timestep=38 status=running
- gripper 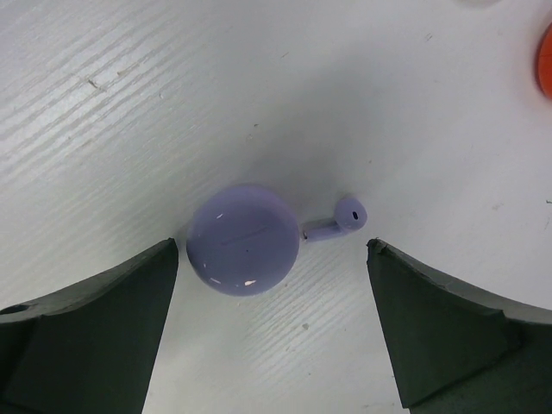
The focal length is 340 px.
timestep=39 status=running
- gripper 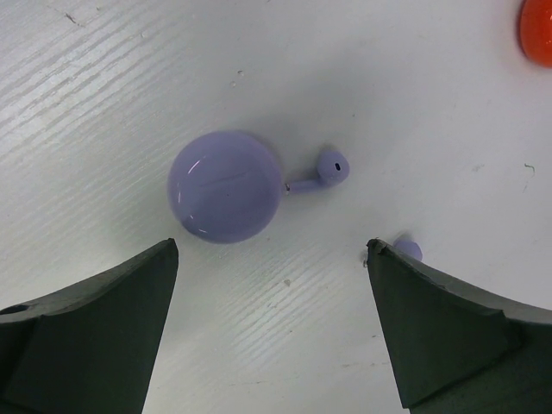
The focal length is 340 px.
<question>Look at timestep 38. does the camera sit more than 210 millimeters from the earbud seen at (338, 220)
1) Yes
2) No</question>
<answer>2)</answer>
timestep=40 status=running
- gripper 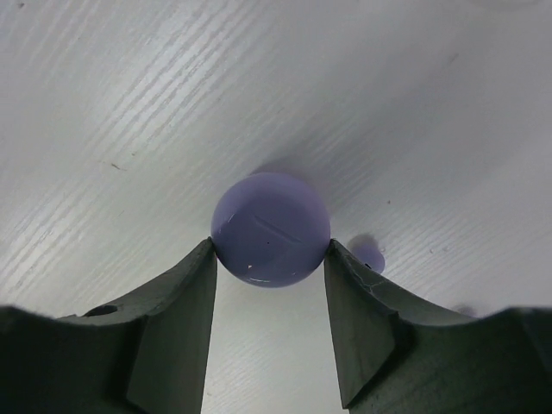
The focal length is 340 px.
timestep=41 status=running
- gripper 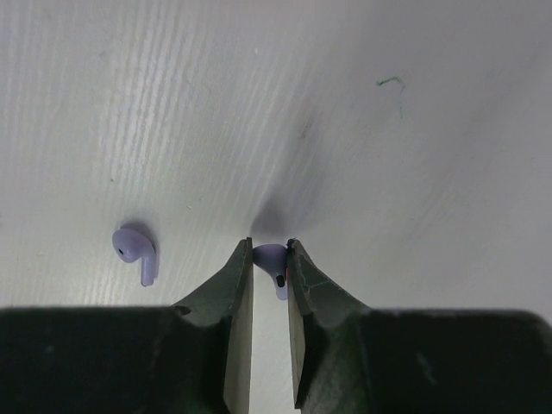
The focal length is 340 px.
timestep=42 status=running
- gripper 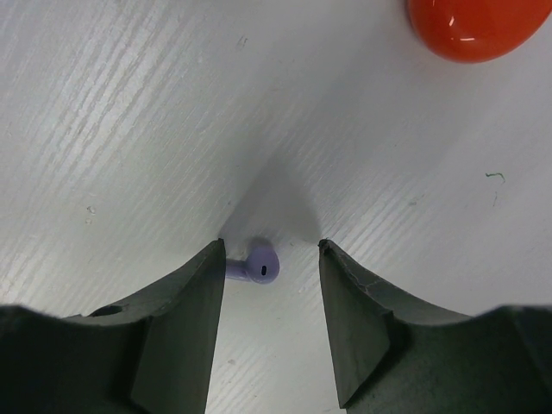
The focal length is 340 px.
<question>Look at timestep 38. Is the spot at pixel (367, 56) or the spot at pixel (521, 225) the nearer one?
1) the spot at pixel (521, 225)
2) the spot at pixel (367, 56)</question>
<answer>2)</answer>
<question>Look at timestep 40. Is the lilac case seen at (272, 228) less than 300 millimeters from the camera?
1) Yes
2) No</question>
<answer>1)</answer>
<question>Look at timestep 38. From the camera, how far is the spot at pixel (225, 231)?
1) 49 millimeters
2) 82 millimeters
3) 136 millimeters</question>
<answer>3)</answer>
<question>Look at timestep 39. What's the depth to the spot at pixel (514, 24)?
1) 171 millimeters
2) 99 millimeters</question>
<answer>1)</answer>
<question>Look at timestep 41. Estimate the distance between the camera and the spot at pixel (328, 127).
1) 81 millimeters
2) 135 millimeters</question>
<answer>2)</answer>
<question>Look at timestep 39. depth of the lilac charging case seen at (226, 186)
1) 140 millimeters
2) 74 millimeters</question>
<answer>1)</answer>
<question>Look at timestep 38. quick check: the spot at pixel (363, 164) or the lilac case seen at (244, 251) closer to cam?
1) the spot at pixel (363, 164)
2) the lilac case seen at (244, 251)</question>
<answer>2)</answer>
